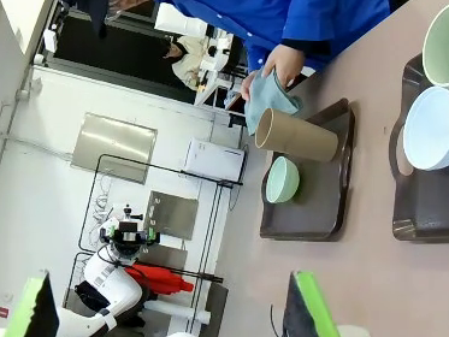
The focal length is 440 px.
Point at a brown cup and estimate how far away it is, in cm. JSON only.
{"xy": [283, 132], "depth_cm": 82.3}
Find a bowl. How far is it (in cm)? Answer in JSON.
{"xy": [436, 135], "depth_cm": 48.3}
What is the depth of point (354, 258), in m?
0.698
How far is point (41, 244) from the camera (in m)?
4.104
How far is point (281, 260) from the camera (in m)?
1.010
